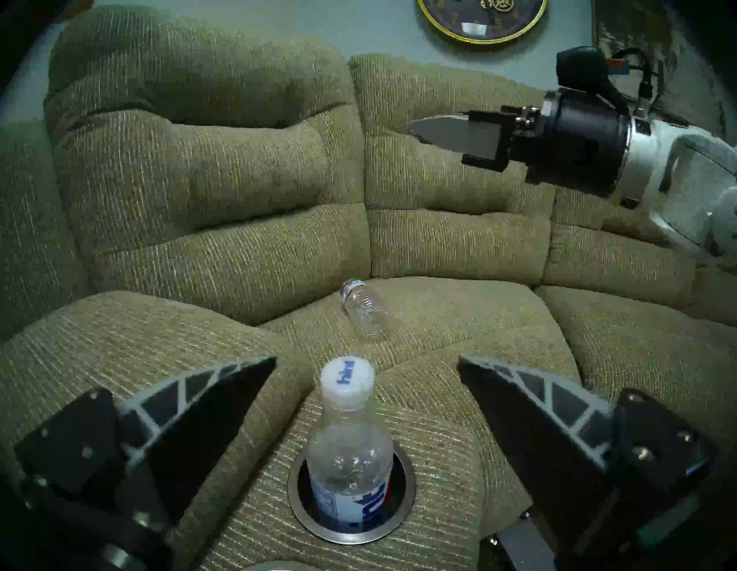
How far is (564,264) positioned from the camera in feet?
2.811

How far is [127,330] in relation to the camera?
250mm

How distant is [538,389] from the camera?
2.92 inches

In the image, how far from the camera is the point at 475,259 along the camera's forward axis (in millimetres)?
833

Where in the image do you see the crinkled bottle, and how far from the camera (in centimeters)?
(365, 308), 55.7 centimeters

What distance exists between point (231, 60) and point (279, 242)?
371 mm

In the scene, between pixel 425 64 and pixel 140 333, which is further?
pixel 425 64

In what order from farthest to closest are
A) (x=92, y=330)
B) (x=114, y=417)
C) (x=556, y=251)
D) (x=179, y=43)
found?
(x=556, y=251), (x=179, y=43), (x=92, y=330), (x=114, y=417)

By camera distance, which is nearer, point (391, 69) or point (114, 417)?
point (114, 417)

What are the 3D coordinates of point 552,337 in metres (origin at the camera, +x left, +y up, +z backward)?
(-0.380, -0.109, -0.541)

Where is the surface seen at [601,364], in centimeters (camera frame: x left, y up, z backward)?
(-45.1, -15.4, -47.4)

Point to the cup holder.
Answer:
(404, 514)

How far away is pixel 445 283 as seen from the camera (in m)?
0.792

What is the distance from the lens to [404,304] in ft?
2.041

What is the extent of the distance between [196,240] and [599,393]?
788mm

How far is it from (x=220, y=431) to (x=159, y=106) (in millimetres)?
575

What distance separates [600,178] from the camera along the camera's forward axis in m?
0.181

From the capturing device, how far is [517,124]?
17.8cm

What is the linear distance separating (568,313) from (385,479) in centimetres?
68.5
